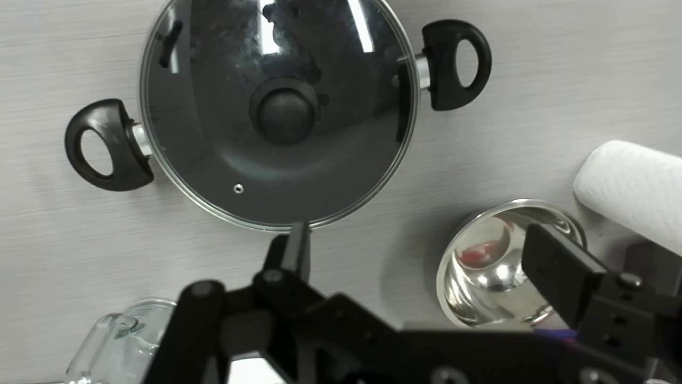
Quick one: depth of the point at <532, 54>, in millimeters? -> Roughly 459 mm.
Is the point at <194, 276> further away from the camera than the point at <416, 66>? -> Yes.
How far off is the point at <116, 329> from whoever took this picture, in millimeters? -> Roughly 436 mm.
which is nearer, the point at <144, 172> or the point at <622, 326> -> The point at <622, 326>.
